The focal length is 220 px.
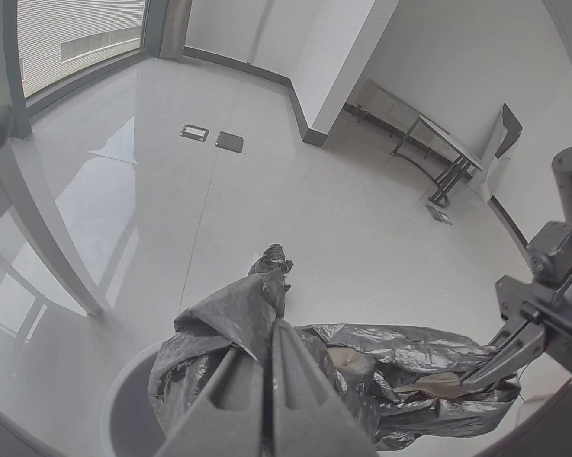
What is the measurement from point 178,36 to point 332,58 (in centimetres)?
133.1

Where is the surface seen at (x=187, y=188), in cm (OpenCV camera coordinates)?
(-32.9, -13.0, 69.4)

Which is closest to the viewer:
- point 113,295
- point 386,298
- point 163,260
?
point 113,295

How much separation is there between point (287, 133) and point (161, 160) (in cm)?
79.3

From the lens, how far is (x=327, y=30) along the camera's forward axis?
4.064 feet

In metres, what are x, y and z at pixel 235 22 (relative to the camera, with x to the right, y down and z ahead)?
(-0.422, -1.891, 1.514)

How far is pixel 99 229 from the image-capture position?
1.562 ft

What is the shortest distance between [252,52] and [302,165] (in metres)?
1.591

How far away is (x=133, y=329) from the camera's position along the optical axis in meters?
0.393

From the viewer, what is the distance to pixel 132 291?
437mm

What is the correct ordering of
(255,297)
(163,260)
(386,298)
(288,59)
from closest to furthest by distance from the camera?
(255,297) → (163,260) → (386,298) → (288,59)

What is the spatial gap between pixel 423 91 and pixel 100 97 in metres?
2.902

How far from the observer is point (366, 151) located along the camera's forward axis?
5.369 feet

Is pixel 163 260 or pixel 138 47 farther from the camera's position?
pixel 138 47

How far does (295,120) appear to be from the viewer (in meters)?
1.458

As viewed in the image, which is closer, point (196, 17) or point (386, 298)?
point (386, 298)

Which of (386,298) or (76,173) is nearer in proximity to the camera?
(76,173)

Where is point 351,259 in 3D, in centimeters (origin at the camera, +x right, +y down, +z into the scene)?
(24.0, 11.5, 81.0)

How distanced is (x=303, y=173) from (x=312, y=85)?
0.757 metres

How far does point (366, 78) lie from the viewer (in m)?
1.944

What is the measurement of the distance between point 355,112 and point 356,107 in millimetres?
58

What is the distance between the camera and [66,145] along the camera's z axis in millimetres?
556

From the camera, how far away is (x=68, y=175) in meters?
0.504
